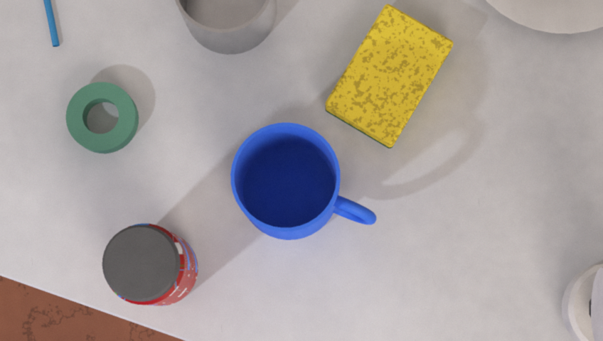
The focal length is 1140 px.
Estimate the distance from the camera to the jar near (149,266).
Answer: 0.885 m
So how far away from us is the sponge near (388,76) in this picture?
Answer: 0.997 m
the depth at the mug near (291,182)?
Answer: 1.011 m
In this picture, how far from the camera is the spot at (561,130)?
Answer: 1.016 m
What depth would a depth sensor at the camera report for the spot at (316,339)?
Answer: 0.997 m
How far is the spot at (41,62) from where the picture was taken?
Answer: 1.033 m
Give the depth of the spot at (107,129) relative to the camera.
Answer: 1.024 m
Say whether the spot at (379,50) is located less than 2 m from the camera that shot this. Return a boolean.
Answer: true
